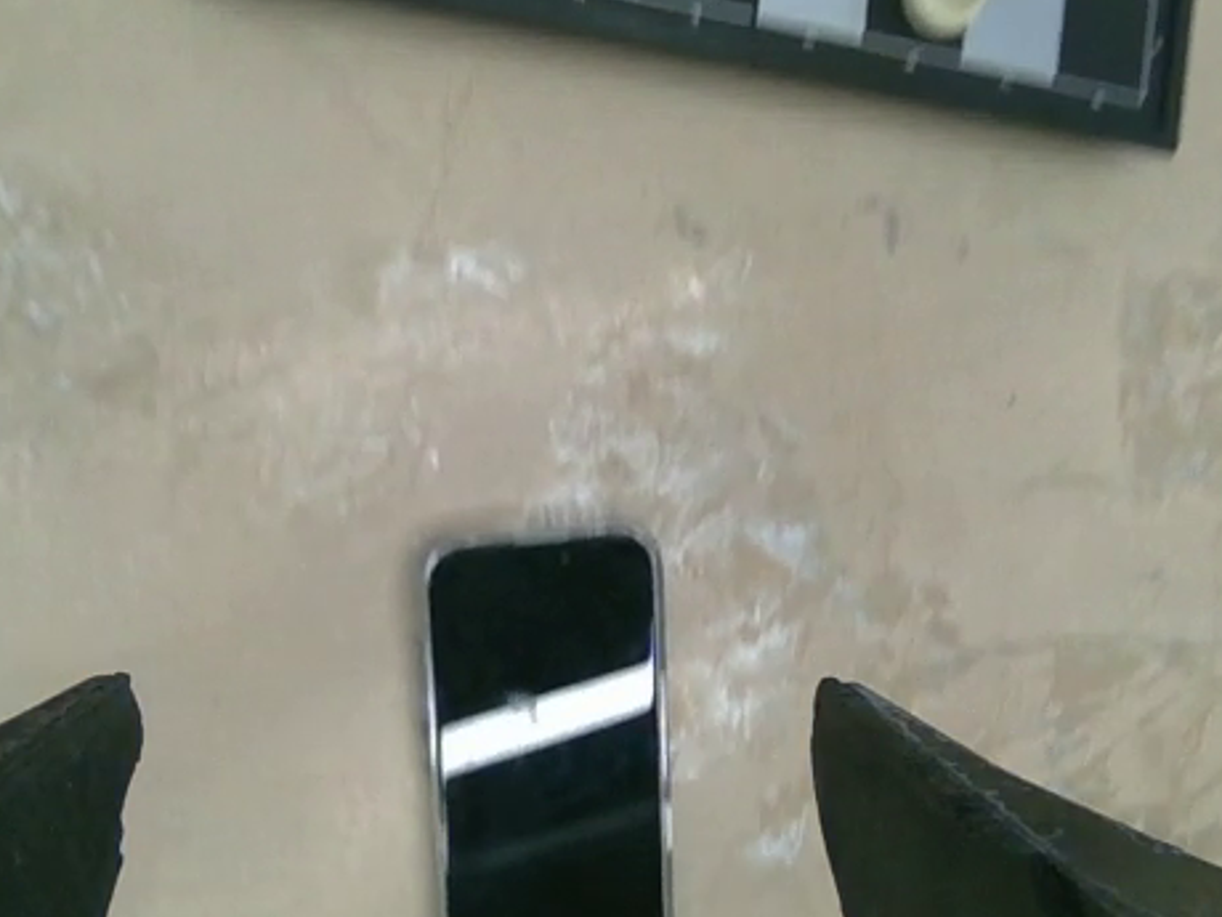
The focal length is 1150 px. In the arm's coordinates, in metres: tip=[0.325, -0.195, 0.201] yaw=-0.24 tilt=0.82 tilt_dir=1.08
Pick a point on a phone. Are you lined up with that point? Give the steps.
Phone: pixel (540, 774)
Where the gripper would land if it went straight down: (327, 556)
Gap right in the picture ≈ 0.062 m
Gap up in the picture ≈ -0.066 m
Picture right, in the arm's axes = (cos(yaw), sin(yaw)) = (cos(-0.24), sin(-0.24)) = (0.971, -0.238)
Picture up, in the arm's axes = (-sin(yaw), cos(yaw)) = (0.238, 0.971)
Move = gap right × picture right + gap up × picture up = 0.062 × (0.971, -0.238) + (-0.066) × (0.238, 0.971) = (0.044, -0.079) m
Goal = tip + move = (0.325, -0.195) + (0.044, -0.079) = (0.369, -0.274) m
Distance to move = √(0.044² + (-0.079)²) = 0.090 m
Lined up (within 0.02 m)? 0.090 ≥ 0.02, so no
